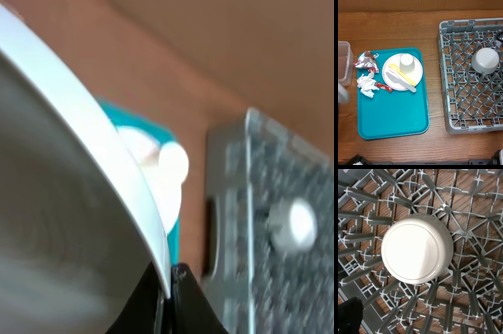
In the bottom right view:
| viewer distance to the point at <462, 264> | 28.9 cm |
| viewer distance to the point at <416, 221> | 21.4 cm |
| viewer distance to the white bowl @ <417, 251> | 21.7 cm |
